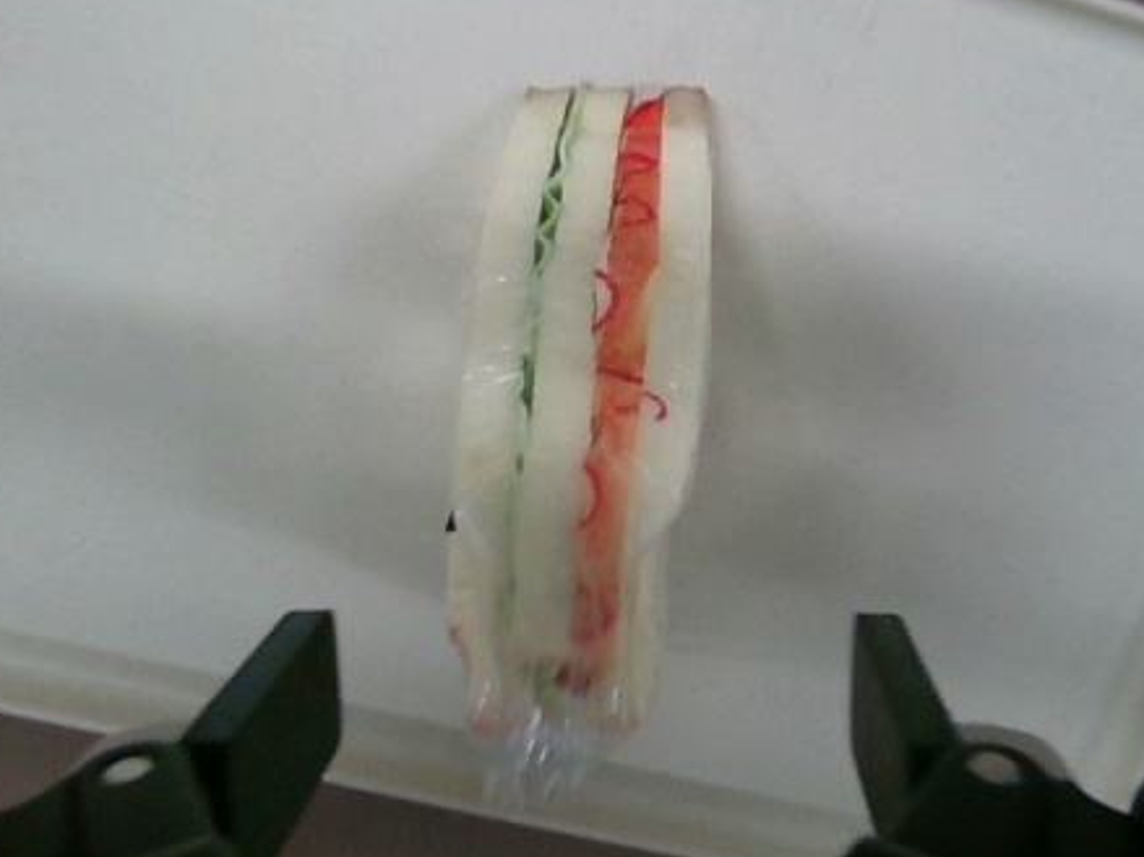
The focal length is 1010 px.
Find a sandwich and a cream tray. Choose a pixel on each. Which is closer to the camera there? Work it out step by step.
Sandwich: pixel (579, 423), depth ~ 19.3 cm
Cream tray: pixel (152, 144), depth ~ 25.2 cm
Comparison: 19.3 < 25.2
Closer: sandwich
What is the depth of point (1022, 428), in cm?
27.7
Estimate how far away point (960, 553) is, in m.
0.287
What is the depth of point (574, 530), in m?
0.195
